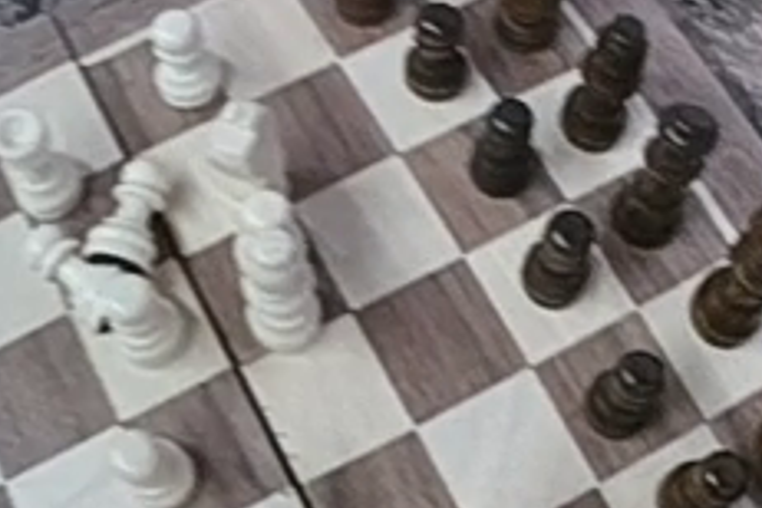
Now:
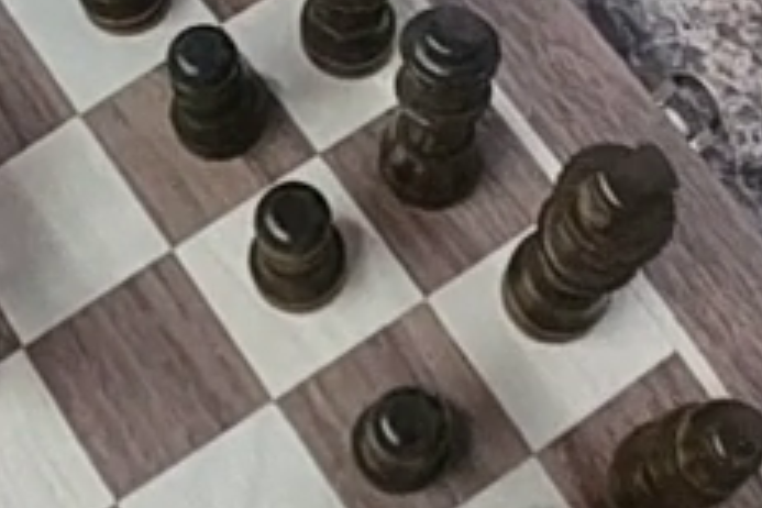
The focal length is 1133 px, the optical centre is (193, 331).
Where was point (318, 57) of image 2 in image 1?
[572, 134]
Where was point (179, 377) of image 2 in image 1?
[465, 344]
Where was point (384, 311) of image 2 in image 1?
[609, 314]
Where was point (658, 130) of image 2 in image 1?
out of view
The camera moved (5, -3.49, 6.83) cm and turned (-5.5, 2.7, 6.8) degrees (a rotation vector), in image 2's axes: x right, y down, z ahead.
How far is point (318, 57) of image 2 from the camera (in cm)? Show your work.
In image 1: (572, 134)
Lens distortion: too large to triangulate
Depth by eye ≈ 18.9 cm
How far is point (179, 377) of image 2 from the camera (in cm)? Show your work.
In image 1: (465, 344)
Lens distortion: small
Corrected for the turn = (465, 344) rotated by (5.5, -2.7, -6.8) degrees = (404, 207)
Shift in x = 404 − 179 = 225 px
Pixels from centre = 404 − 193 = 211 px
Depth = (focal length × move right − pixels from centre × move ahead) / shift = (1133 × 5 − 211 × 6.83) / 225 = (5665 − 1441.13) / 225 = 4223.87 / 225 = 18.8 cm
